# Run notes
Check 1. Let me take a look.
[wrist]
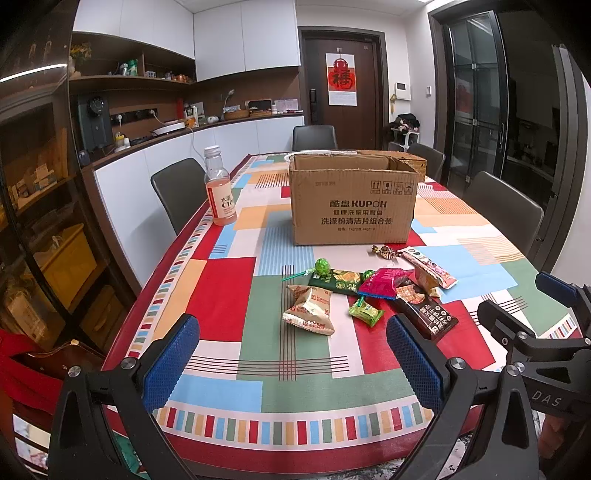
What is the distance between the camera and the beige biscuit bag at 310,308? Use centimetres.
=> 26.9
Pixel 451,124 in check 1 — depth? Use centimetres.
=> 146.1
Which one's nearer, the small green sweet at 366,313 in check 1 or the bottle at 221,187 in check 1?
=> small green sweet
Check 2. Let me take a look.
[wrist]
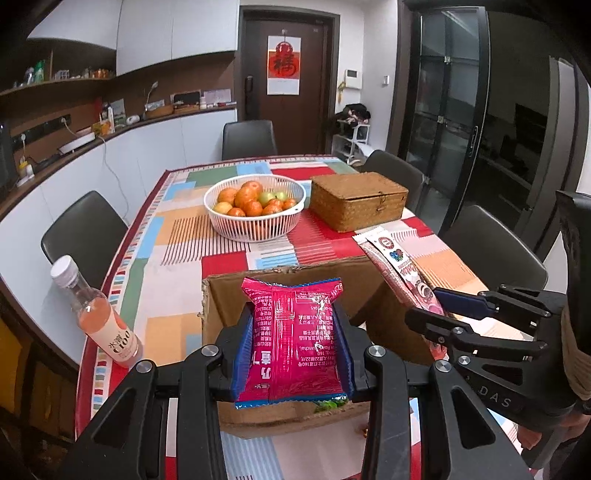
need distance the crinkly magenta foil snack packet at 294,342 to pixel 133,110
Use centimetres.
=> 235.9
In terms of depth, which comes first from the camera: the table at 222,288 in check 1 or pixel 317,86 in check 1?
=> table at 222,288 in check 1
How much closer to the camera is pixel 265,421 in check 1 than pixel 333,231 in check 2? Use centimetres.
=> 37.2
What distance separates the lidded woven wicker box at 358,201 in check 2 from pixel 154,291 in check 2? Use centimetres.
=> 48.9
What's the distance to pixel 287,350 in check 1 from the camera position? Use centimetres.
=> 26.1
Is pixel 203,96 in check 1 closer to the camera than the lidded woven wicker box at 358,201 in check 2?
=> No
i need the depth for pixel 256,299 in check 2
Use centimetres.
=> 11.4
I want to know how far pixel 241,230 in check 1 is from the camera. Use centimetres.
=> 51.6
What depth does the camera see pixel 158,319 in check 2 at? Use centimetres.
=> 33.5
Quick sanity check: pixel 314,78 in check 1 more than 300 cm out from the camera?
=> No
